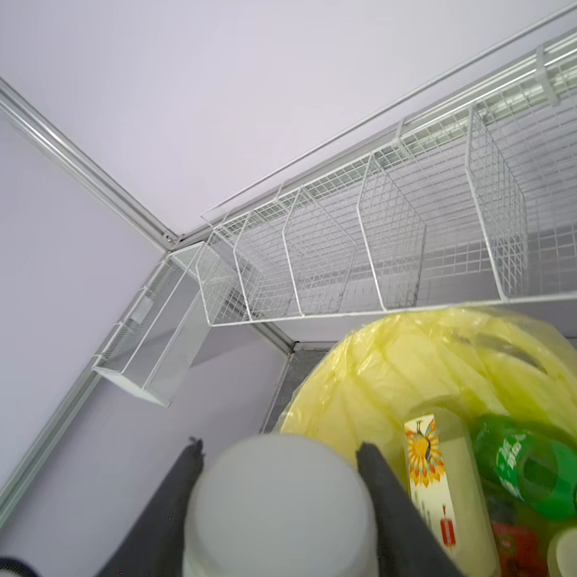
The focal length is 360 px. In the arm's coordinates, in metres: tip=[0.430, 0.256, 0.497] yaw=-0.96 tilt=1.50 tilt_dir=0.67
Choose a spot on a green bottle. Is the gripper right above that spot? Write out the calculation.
Green bottle: at (530, 467)
Spot straight below the gripper: (274, 465)
Offset right in the image ≈ 0.024 m
Offset up in the image ≈ 0.122 m
Image right, in the arm's axes = (cos(yaw), sin(yaw)) = (cos(-0.96), sin(-0.96)) = (0.574, -0.819)
Image up, in the arm's axes = (-sin(yaw), cos(yaw)) = (0.819, 0.574)
Move = offset right · image right + offset up · image up = 0.024 · (0.574, -0.819) + 0.122 · (0.819, 0.574) = (0.114, 0.050) m
Goal = tip + move = (0.430, 0.256) + (0.114, 0.050) = (0.544, 0.306) m
Length of the move = √(0.114² + 0.050²) = 0.124 m
Lined up (within 0.02 m)? 0.124 ≥ 0.02, so no
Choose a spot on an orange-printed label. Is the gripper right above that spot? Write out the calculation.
Orange-printed label: at (442, 484)
Spot straight below the gripper: (274, 465)
Offset right in the image ≈ -0.050 m (measured parallel to the ground, though from here the point appears right of the landing spot)
Offset up in the image ≈ 0.128 m (measured parallel to the ground, though from here the point appears below the landing spot)
Image right, in the arm's axes = (cos(yaw), sin(yaw)) = (cos(-0.96), sin(-0.96)) = (0.574, -0.819)
Image up, in the arm's axes = (-sin(yaw), cos(yaw)) = (0.819, 0.574)
Move = offset right · image right + offset up · image up = -0.050 · (0.574, -0.819) + 0.128 · (0.819, 0.574) = (0.076, 0.114) m
Goal = tip + move = (0.430, 0.256) + (0.076, 0.114) = (0.506, 0.370) m
Length of the move = √(0.076² + 0.114²) = 0.137 m
Lined up (within 0.02 m)? 0.137 ≥ 0.02, so no
